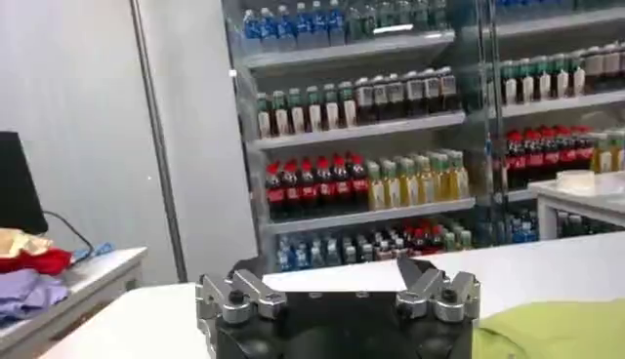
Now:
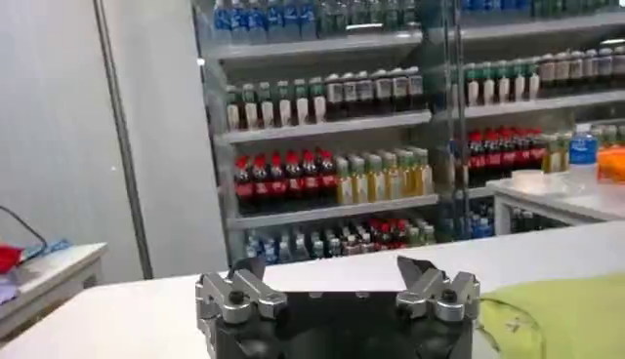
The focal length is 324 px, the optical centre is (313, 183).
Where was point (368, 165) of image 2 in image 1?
[400, 169]
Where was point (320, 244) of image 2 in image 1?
[352, 250]
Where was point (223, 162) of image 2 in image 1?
[254, 168]
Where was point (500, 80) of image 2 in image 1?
[540, 76]
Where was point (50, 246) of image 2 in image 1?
[96, 249]
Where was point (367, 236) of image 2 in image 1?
[400, 241]
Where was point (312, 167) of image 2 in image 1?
[343, 172]
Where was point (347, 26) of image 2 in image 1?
[375, 29]
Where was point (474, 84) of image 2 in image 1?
[511, 82]
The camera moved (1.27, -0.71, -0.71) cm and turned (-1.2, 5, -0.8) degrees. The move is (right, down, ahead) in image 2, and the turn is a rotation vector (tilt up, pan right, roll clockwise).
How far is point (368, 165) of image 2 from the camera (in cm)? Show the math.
In image 1: (400, 169)
Lens distortion: small
With the camera's turn undone = (400, 169) rotated by (1.2, -5, 0.8) degrees = (371, 164)
Shift in x = 371 − 368 = 3 px, too small to triangulate
Depth by eye ≈ 144.1 cm
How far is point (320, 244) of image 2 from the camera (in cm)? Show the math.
In image 1: (352, 250)
Lens distortion: small
With the camera's turn undone = (352, 250) rotated by (1.2, -5, 0.8) degrees = (323, 243)
Shift in x = 323 − 320 = 3 px, too small to triangulate
Depth by eye ≈ 141.7 cm
